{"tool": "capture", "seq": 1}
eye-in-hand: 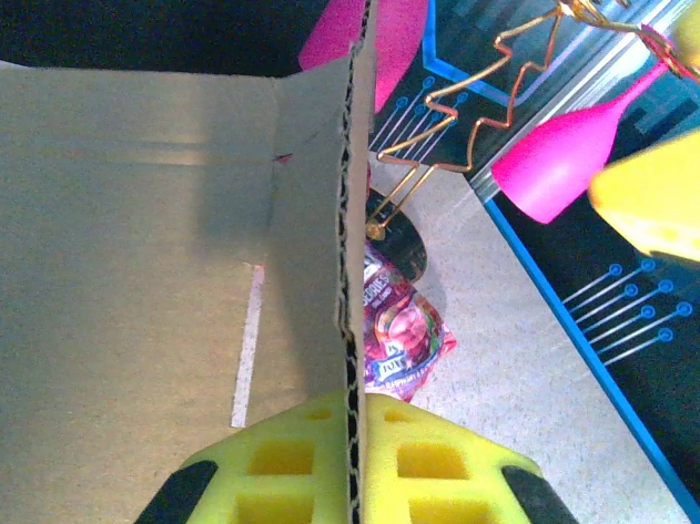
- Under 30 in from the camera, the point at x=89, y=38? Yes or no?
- yes
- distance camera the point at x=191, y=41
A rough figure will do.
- It's roughly 16 in from the lens.
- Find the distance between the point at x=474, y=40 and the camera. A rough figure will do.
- I'd say 21 in.
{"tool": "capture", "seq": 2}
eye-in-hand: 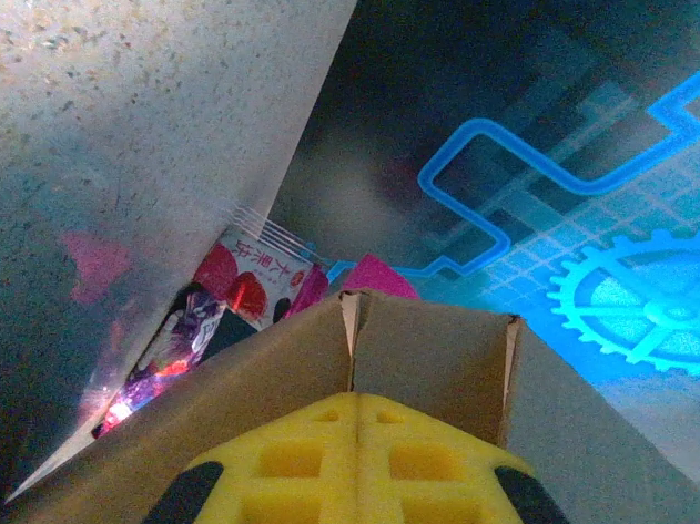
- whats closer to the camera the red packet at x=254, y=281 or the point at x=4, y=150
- That's the point at x=4, y=150.
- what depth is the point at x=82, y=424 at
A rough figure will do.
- About 13 in.
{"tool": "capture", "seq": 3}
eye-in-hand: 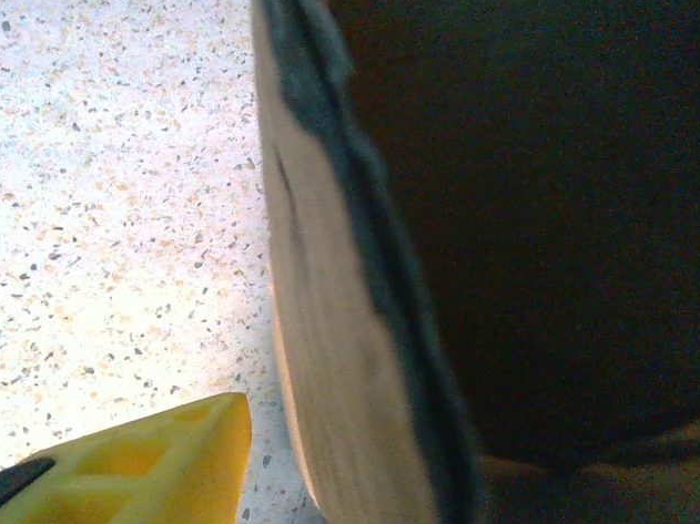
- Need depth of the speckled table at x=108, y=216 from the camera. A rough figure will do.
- That's 7 in.
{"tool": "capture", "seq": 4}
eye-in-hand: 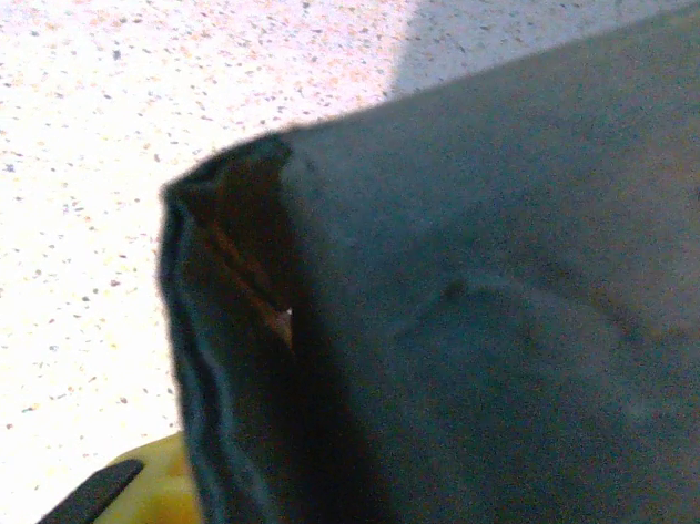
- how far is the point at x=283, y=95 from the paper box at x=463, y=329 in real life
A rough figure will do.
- Straight line: 5 in.
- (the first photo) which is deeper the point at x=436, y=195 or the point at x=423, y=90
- That's the point at x=436, y=195.
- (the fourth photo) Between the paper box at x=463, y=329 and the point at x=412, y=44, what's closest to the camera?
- The paper box at x=463, y=329 is in front.
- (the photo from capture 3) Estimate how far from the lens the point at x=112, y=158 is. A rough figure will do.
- 7 in, roughly.
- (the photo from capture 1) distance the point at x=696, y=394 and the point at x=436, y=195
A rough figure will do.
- Approximately 17 in.
